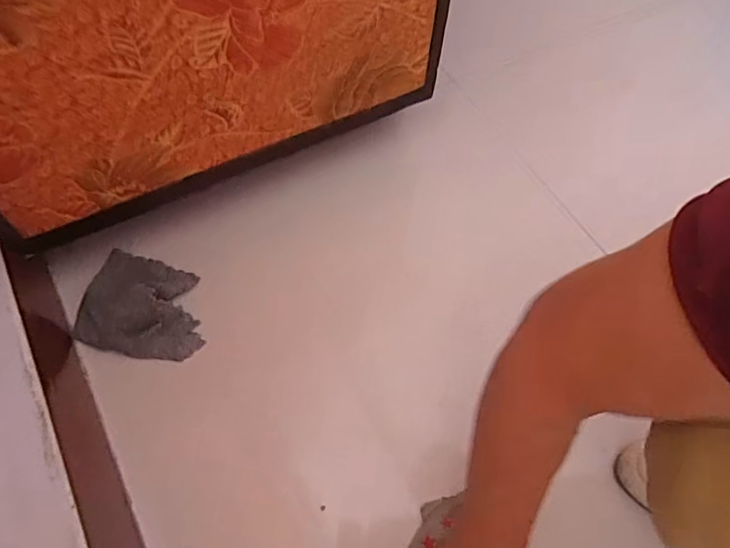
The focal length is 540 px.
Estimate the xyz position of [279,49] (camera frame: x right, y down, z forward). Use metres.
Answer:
(-0.085, -0.224, 0.534)

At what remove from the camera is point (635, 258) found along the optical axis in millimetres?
277

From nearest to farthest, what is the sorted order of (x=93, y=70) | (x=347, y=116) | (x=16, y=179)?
1. (x=93, y=70)
2. (x=16, y=179)
3. (x=347, y=116)

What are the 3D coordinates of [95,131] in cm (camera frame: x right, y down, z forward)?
(-25.6, -13.5, 51.0)

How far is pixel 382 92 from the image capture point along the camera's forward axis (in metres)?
0.667

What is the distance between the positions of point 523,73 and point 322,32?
480 millimetres

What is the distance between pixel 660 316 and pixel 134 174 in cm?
51.7

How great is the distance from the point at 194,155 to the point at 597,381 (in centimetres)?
47.4

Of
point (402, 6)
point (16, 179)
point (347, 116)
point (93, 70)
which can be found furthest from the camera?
point (347, 116)

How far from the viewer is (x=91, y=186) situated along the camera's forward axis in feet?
1.830

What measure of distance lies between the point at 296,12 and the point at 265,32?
1.48 inches

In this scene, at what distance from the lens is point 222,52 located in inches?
19.85

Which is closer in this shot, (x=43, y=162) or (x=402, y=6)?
(x=43, y=162)

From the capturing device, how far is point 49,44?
424mm

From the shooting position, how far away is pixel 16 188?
0.512m

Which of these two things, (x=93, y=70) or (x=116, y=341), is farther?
(x=116, y=341)

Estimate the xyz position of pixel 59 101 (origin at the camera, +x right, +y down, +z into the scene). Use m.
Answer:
(-0.266, -0.151, 0.468)

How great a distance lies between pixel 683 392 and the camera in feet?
0.827

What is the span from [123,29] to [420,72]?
1.176 feet

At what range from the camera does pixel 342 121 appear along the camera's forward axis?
67.8 cm

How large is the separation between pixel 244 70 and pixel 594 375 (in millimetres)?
433

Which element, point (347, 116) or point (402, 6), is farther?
point (347, 116)

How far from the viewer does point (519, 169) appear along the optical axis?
1001 mm
